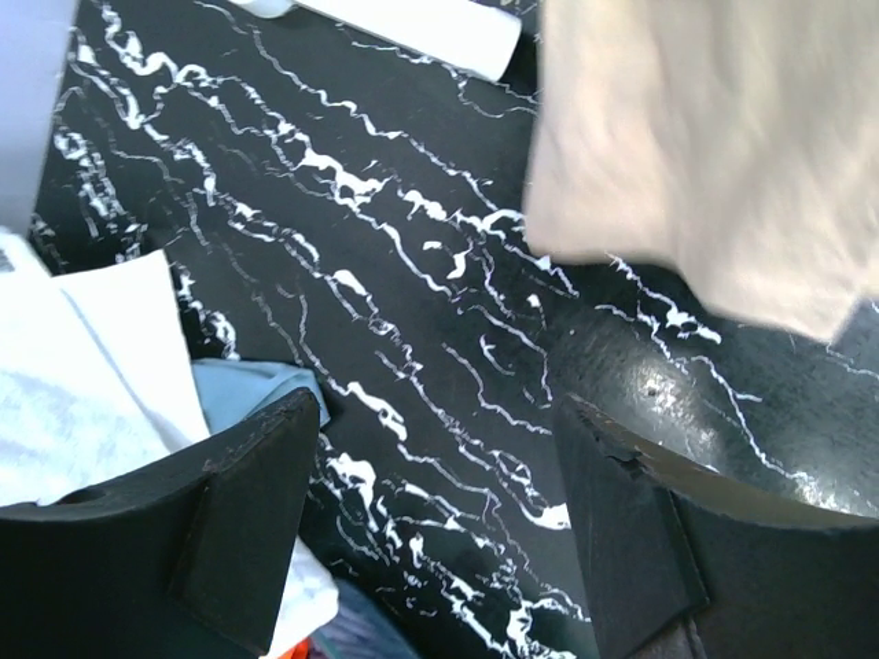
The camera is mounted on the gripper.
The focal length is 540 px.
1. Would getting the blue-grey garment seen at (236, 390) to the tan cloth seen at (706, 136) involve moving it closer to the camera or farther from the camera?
Closer
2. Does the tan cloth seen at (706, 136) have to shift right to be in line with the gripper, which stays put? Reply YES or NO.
NO
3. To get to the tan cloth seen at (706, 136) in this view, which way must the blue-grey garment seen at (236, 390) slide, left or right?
Right
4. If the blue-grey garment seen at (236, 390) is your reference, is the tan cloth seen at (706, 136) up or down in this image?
Up
